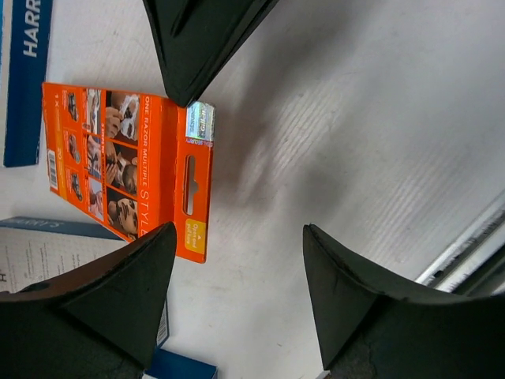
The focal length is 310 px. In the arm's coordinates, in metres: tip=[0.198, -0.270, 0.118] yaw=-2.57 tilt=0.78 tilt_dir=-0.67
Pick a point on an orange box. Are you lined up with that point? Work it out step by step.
Orange box: at (129, 154)
Where the gripper would land, going straight down: (285, 195)
Offset right in the image ≈ -0.079 m
Offset up in the image ≈ 0.034 m
Image right, in the arm's axes = (cos(yaw), sin(yaw)) = (cos(-2.57), sin(-2.57)) = (-0.841, -0.541)
Image up, in the arm's axes = (-sin(yaw), cos(yaw)) = (0.541, -0.841)
Move = offset right × image right + offset up × image up = -0.079 × (-0.841, -0.541) + 0.034 × (0.541, -0.841) = (0.085, 0.014) m
Goal = tip + move = (0.198, -0.270) + (0.085, 0.014) = (0.283, -0.256) m
Length of the move = √(0.085² + 0.014²) = 0.086 m
Lined up (within 0.02 m)? 0.086 ≥ 0.02, so no
